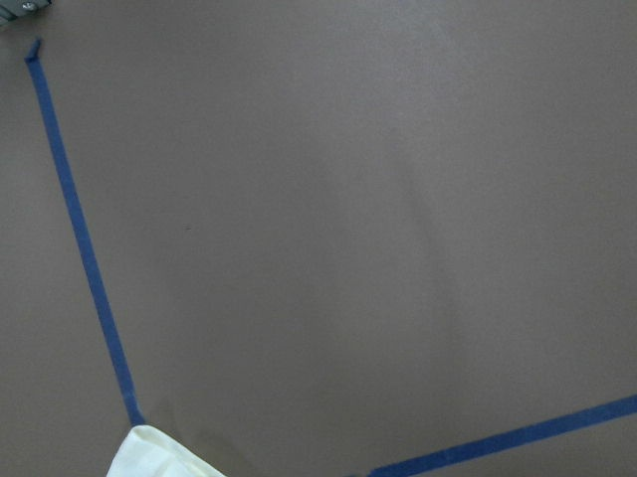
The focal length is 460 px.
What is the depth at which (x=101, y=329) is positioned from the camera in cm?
31.3

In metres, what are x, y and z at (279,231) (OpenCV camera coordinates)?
(-0.027, -0.004, 0.301)

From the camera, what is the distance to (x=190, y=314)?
0.306 metres

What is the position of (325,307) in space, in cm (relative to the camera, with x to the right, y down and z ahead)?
(0.4, 4.5, 29.4)

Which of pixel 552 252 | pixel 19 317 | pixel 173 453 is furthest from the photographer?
pixel 19 317

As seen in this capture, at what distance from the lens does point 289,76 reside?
1.003 feet

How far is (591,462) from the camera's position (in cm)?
26.8

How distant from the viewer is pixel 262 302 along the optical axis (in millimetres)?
300

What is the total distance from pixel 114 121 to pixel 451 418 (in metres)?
0.296

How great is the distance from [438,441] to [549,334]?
9.3 centimetres

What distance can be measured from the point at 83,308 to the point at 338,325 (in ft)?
0.579

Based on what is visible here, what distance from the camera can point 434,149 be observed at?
0.953 ft

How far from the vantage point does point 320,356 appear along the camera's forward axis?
292mm

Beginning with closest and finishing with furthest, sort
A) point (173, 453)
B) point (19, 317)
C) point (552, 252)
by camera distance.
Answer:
point (552, 252) < point (173, 453) < point (19, 317)

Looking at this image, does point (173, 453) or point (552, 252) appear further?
point (173, 453)

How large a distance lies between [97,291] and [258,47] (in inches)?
7.86

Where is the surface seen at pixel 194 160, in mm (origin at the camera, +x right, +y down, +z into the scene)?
(-85, -52, 311)

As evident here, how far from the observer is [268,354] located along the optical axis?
11.69 inches

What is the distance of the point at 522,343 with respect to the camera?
27.7cm

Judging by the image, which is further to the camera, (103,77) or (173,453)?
(103,77)

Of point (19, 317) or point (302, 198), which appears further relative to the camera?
point (19, 317)

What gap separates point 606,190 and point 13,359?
405 millimetres

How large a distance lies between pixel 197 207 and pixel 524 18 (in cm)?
24.1
